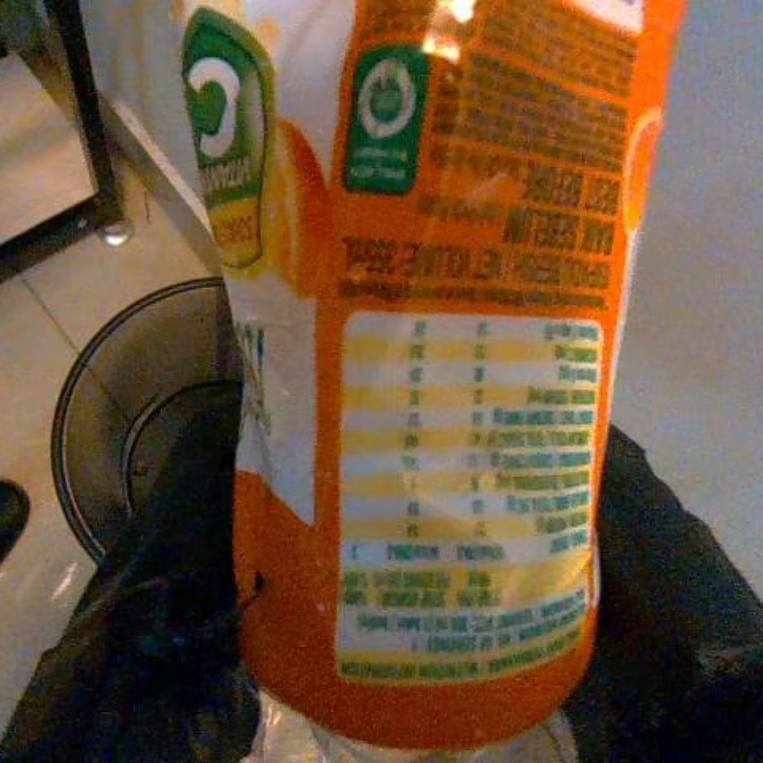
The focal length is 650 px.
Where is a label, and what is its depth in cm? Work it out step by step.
Pixel: (471, 409)
Opposite edges: (461, 680), (474, 314)
Span in pixels = sqrt((474 - 461)^2 + (680 - 314)^2) = 366 px
Physical span ≈ 3.2 cm
Depth = focal length * physical span / span in pixels = 650 * 3.2 / 366 = 5.7 cm
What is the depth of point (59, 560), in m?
0.634
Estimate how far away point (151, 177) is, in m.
0.722
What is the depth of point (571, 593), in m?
0.061
